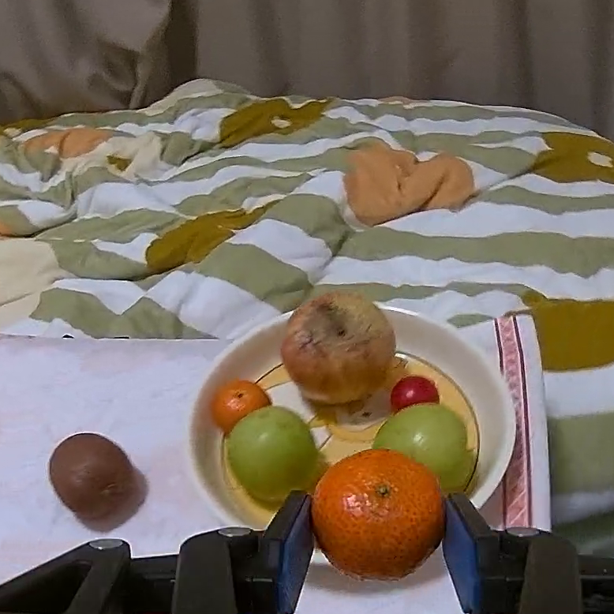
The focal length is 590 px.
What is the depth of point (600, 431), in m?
0.51
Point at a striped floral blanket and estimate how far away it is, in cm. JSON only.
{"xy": [286, 228], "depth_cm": 80.9}
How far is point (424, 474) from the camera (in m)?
0.14
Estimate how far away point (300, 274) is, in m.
0.79
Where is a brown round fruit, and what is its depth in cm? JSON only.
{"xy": [94, 484], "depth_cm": 31.9}
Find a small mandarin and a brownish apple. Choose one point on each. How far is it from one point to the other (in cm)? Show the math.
Small mandarin: pixel (239, 403), depth ≈ 35.7 cm
Brownish apple: pixel (339, 347), depth ≈ 35.1 cm
Difference across the image ≈ 7.1 cm
Depth difference = 35.7 − 35.1 = 0.6 cm
Distance = √(difference across the image² + depth difference²) = √(7.1² + 0.6²) = 7.1 cm
